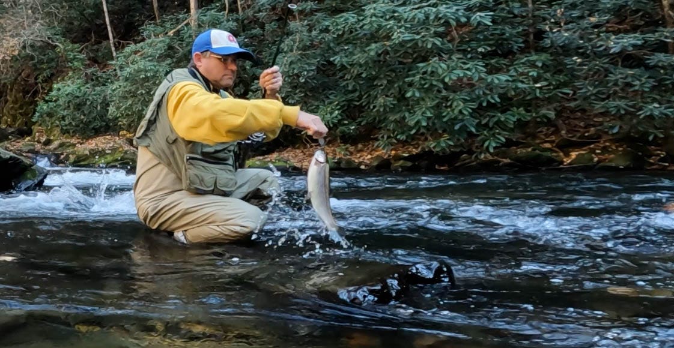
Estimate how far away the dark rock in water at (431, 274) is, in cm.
322.6
